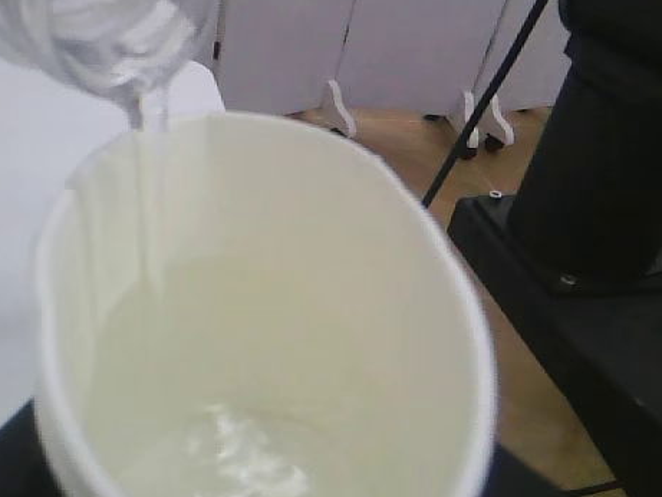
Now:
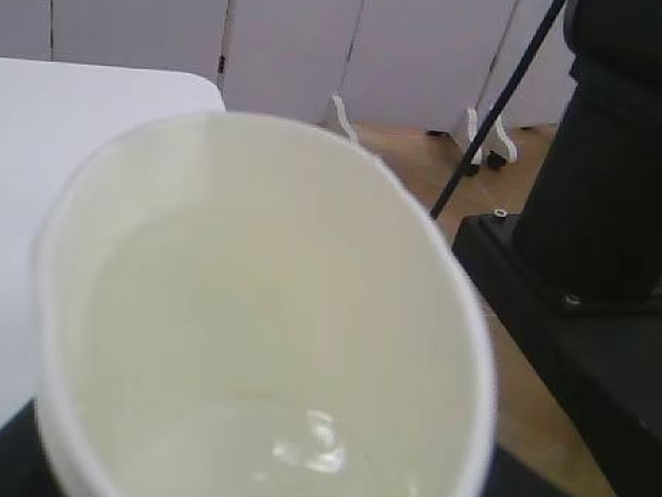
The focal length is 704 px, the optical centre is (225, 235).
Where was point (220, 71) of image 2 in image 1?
[215, 57]
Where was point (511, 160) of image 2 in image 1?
[509, 143]
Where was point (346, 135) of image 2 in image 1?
[344, 123]
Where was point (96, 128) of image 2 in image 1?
[88, 115]
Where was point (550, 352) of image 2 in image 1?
[546, 333]
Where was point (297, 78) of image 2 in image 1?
[293, 63]
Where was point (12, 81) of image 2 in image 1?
[2, 68]
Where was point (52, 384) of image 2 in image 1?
moved
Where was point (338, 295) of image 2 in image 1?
[326, 277]
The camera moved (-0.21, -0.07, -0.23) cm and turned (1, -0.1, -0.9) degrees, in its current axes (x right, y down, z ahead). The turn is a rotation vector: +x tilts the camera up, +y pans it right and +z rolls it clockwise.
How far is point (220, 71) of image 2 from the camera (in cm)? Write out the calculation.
Match in image 1: (215, 57)
Lens distortion: small
With the camera's turn undone = (215, 57) rotated by (-1, 0.1, 0.9) degrees = (219, 70)
Parallax in x = 219 - 220 = -1 px, too small to triangulate
Depth ≈ 185.5 cm
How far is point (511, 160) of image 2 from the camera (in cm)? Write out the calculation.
Match in image 1: (509, 143)
Lens distortion: small
With the camera's turn undone = (509, 143) rotated by (-1, 0.1, 0.9) degrees = (511, 160)
Parallax in x = 511 - 511 = 0 px, too small to triangulate
Depth ≈ 219.8 cm
